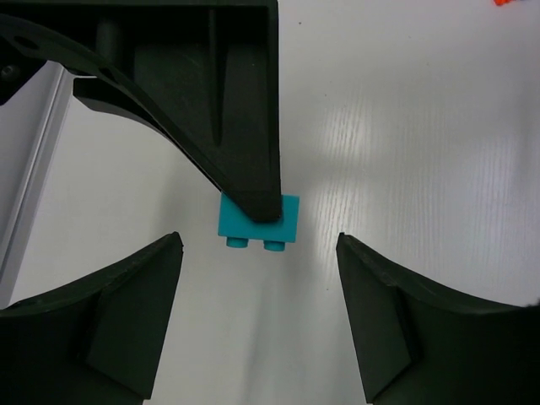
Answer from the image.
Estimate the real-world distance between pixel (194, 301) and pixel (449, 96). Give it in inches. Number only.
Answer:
13.9
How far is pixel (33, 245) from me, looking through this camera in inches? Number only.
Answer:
16.2
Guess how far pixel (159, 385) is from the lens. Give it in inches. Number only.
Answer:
13.4
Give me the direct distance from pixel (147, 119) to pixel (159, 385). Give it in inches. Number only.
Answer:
11.6
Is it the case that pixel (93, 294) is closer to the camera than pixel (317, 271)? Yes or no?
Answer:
Yes.
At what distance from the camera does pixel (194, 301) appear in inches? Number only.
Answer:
14.0
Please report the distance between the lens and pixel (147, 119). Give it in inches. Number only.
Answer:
6.6
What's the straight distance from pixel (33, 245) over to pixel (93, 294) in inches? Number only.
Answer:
16.5
